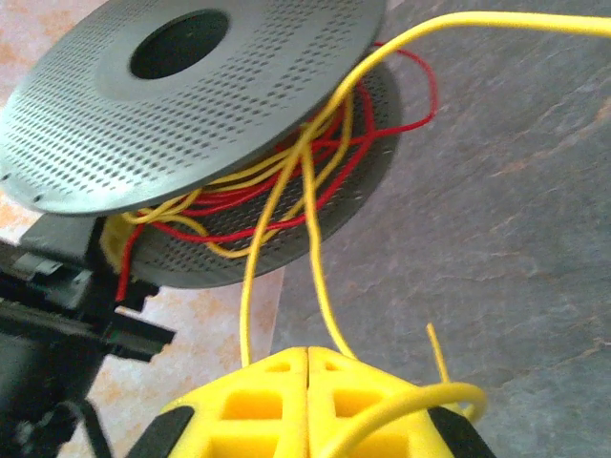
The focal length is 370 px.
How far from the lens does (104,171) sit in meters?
0.134

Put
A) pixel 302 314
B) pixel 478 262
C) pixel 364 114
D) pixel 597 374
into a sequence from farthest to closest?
pixel 302 314 > pixel 478 262 > pixel 597 374 > pixel 364 114

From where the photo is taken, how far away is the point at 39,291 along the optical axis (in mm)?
175

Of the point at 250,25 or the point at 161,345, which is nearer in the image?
the point at 250,25

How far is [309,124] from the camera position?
13.7cm

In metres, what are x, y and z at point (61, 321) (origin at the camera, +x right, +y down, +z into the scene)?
(-0.113, 0.043, 0.168)

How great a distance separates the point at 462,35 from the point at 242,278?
1.401ft

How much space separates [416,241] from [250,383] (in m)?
0.369

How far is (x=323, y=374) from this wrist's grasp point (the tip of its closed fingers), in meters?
0.018

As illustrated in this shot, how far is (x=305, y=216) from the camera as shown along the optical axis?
6.57 inches

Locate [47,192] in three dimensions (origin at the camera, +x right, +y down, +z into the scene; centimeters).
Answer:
(-9.7, -1.2, 13.7)

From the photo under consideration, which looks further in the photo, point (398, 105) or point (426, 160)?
point (426, 160)

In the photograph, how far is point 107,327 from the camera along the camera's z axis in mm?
183

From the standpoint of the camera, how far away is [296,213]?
6.78 inches

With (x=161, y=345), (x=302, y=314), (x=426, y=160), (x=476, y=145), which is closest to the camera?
(x=161, y=345)

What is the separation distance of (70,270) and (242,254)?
0.087m

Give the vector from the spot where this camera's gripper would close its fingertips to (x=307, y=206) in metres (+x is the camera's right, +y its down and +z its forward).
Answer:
(-0.001, -0.043, 0.049)

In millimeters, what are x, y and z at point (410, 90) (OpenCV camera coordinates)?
(133, -180, 493)

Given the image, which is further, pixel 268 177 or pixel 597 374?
pixel 597 374

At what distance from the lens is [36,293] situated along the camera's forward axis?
0.173 m

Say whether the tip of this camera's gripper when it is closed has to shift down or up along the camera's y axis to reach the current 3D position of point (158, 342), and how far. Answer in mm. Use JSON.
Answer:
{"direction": "down", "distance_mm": 31}

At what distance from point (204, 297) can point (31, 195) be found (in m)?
0.512

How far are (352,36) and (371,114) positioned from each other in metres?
0.052

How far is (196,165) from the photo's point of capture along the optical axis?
12.2 centimetres

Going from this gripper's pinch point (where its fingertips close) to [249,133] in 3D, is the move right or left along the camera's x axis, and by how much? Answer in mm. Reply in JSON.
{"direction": "left", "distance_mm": 20}

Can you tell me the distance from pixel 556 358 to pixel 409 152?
0.898 ft

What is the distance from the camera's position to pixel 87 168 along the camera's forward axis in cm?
13.8
